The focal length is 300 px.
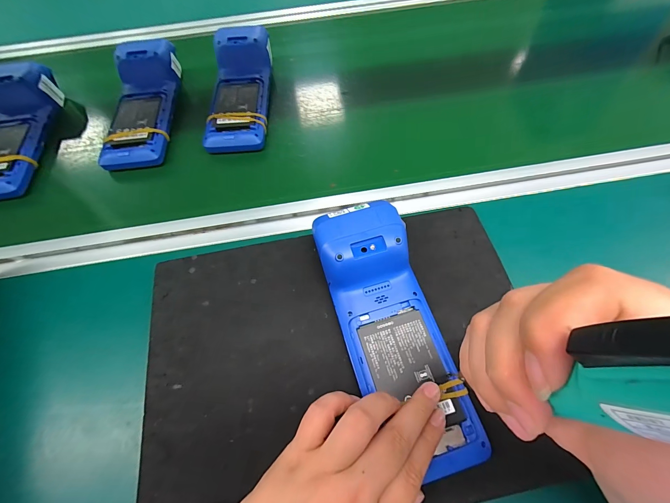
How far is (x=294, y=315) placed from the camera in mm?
285

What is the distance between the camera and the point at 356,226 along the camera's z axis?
26.6 cm

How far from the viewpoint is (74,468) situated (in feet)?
0.812

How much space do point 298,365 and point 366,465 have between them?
10.2 cm

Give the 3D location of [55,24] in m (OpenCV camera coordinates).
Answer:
(-0.761, -0.618, 0.812)

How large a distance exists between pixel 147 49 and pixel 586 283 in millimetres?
582

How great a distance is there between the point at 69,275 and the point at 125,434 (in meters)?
0.182

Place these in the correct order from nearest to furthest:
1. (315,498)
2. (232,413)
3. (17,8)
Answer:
(315,498) < (232,413) < (17,8)

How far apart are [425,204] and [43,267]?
45.6cm

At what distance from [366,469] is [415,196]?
0.947ft

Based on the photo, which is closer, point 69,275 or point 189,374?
point 189,374

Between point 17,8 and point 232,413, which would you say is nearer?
point 232,413

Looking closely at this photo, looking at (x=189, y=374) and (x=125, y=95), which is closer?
(x=189, y=374)

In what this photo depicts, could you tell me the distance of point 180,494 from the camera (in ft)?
0.732

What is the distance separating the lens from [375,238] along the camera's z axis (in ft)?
0.856

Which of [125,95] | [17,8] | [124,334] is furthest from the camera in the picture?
[17,8]

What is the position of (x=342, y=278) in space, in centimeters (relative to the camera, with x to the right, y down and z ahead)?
(0.7, 2.4, 26.6)

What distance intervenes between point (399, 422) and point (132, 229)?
35.3 centimetres

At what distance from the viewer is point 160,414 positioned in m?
0.251

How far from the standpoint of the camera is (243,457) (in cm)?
23.5

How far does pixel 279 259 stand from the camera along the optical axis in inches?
12.20

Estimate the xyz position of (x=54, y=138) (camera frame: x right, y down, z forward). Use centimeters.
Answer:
(-42.6, -17.2, 45.2)

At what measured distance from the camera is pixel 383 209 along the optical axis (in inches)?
10.78
